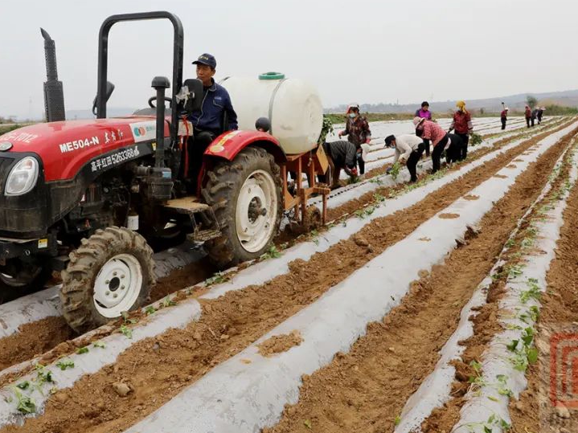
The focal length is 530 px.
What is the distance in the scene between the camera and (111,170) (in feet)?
12.9

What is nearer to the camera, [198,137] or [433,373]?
[433,373]

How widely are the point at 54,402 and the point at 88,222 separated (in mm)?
1404

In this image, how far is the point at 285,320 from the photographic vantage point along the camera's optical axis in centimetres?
375

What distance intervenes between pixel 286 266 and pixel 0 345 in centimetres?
241

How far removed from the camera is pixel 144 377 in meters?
3.11

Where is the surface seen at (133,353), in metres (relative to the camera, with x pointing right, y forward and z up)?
(-0.96, 3.23, -0.84)

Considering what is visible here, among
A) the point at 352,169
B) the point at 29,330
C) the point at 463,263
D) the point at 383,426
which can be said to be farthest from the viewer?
the point at 352,169

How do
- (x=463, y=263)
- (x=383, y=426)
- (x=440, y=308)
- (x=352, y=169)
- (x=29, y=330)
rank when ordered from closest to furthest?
(x=383, y=426) < (x=29, y=330) < (x=440, y=308) < (x=463, y=263) < (x=352, y=169)

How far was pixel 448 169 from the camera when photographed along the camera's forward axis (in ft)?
37.9

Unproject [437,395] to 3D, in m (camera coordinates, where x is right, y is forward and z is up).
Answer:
(0.79, 2.92, -0.95)

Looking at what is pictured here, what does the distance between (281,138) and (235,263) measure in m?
1.54

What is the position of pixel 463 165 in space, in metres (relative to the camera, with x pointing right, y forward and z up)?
(3.88, 12.07, 1.14)

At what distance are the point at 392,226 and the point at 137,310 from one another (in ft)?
12.3

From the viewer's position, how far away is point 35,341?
3634 millimetres

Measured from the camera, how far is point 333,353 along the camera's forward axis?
11.2 ft

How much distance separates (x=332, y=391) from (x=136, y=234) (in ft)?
5.50

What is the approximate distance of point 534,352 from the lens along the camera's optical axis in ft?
10.9

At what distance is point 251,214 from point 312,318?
1.70 meters

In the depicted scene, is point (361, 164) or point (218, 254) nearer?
point (218, 254)

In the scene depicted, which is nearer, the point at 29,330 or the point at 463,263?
the point at 29,330

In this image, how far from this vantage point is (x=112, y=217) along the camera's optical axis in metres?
3.98

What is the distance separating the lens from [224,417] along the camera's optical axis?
2592 millimetres
